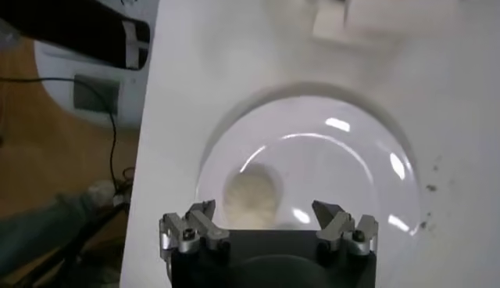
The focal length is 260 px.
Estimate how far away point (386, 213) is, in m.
0.37
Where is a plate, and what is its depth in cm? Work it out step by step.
Pixel: (332, 156)
Edges: (219, 139), (420, 216)
Size in the image = √((420 - 219)² + (216 - 139)²) = 215 px
Physical size ≈ 30.5 cm
Distance from the camera = focal length · physical size / size in the image = 260 · 30.5 / 215 = 36.9 cm
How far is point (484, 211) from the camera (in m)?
0.37
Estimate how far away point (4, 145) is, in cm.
118.0
